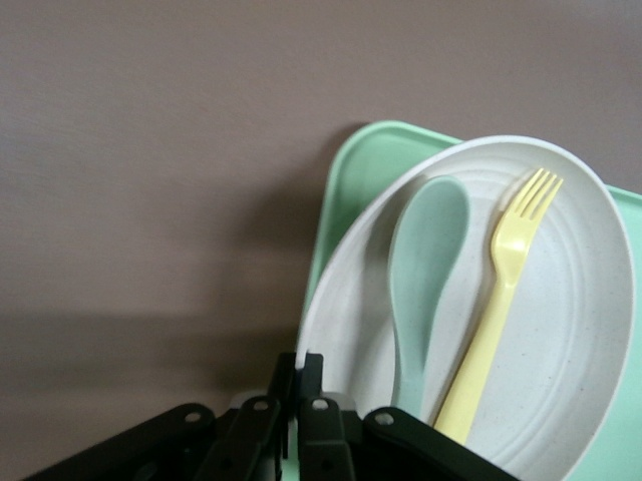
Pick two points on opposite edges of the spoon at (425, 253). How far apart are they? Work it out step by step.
True size ≈ 9.9 cm
Opposite edges: (395, 373), (445, 177)
Size in pixels = √((445 - 395)² + (373 - 177)²) = 202 px
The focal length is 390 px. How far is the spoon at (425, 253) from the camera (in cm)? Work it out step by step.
Distance = focal length · true size / size in pixels = 390 · 9.9 / 202 = 19.1 cm
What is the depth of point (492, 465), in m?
0.09
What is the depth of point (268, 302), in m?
0.20
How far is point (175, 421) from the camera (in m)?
0.11
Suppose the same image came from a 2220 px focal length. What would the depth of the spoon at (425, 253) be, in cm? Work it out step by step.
Distance = focal length · true size / size in pixels = 2220 · 9.9 / 202 = 108.8 cm
